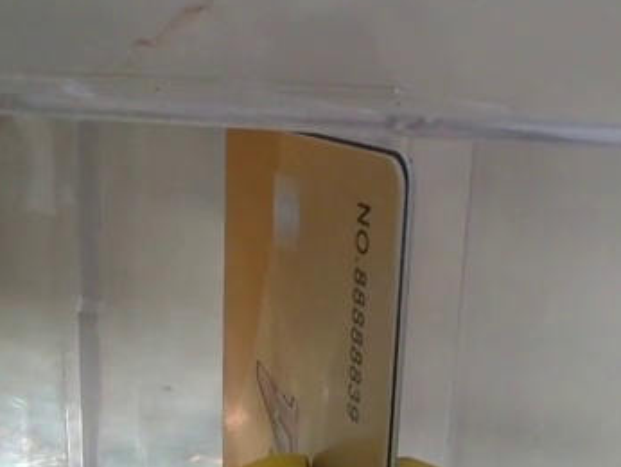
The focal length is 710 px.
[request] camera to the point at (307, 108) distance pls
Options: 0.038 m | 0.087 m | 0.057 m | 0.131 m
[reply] 0.131 m
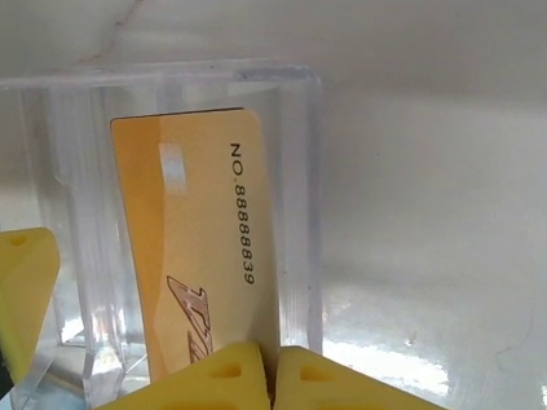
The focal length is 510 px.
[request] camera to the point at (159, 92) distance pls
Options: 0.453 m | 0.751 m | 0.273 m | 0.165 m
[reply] 0.165 m
